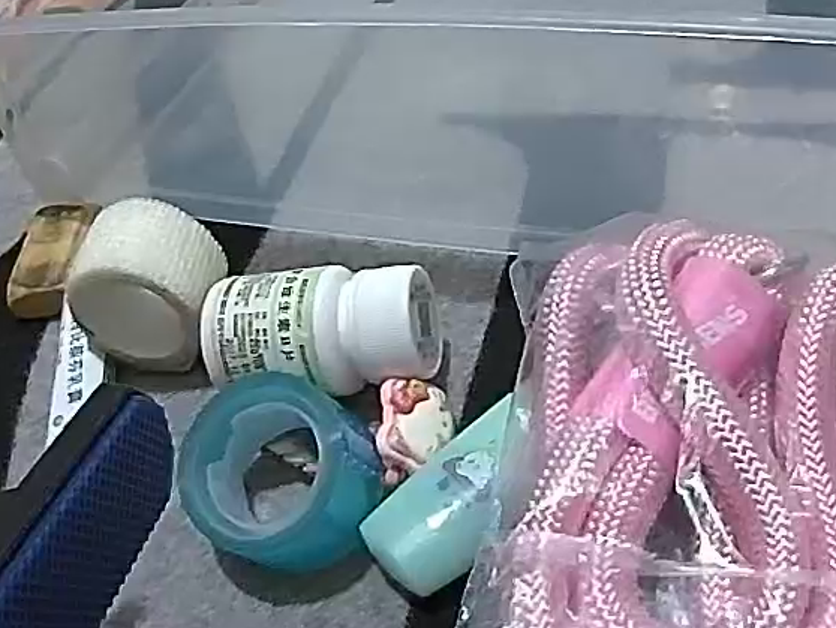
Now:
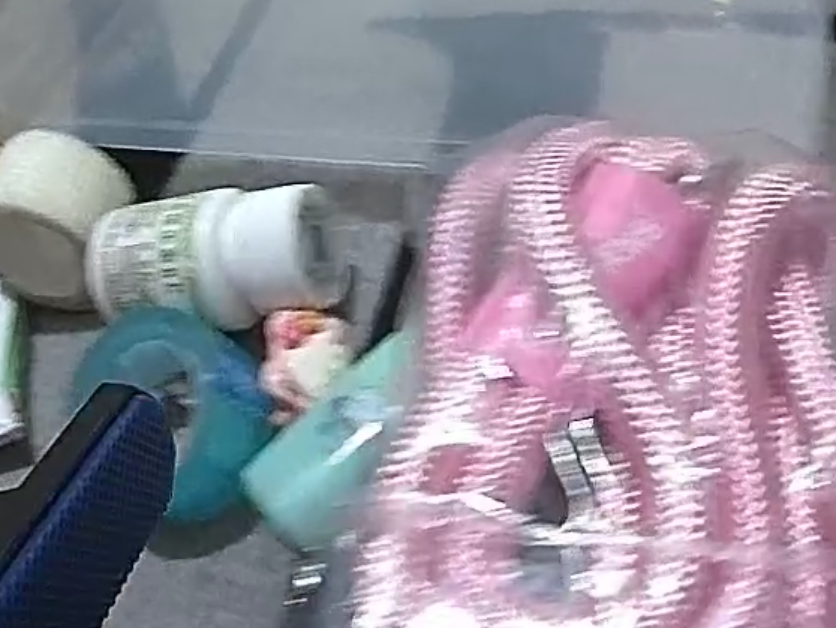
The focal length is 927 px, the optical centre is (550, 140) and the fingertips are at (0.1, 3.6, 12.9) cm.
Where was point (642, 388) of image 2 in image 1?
[744, 447]
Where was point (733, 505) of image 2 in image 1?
[823, 543]
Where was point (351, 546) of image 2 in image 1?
[501, 582]
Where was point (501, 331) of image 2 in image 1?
[613, 399]
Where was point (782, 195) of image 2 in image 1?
out of view
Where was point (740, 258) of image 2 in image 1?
[817, 340]
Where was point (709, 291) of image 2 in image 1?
[794, 367]
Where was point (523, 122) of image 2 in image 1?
[616, 217]
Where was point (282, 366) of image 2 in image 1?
[393, 429]
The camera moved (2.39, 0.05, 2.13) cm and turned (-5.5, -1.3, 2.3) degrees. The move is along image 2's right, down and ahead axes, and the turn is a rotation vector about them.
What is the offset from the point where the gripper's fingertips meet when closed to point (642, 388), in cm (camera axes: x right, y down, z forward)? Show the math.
In image 1: (744, 447)
Lens distortion: too large to triangulate
Depth ≈ 12.7 cm
Right of the camera = (x - centre x) × depth / focal length = (642 - 550) × 12.7 / 927 = 1.3 cm
Down from the camera = (y - centre y) × depth / focal length = (388 - 140) × 12.7 / 927 = 3.4 cm
From the fingertips = (right, down, depth) - fingertips = (1.3, 3.4, 12.7) - (0.1, 3.6, 12.9) = (1.2, -0.2, -0.2) cm
Between the fingers? yes
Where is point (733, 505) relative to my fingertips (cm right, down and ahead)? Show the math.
In image 1: (823, 543)
Lens distortion: too large to triangulate
Depth ≈ 11.5 cm
Right of the camera ≈ 2.4 cm
Down from the camera ≈ 4.9 cm
From the fingertips = (right, down, depth) - fingertips = (2.4, 4.9, 11.5) - (0.1, 3.6, 12.9) = (2.3, 1.3, -1.4) cm
Between the fingers? maybe
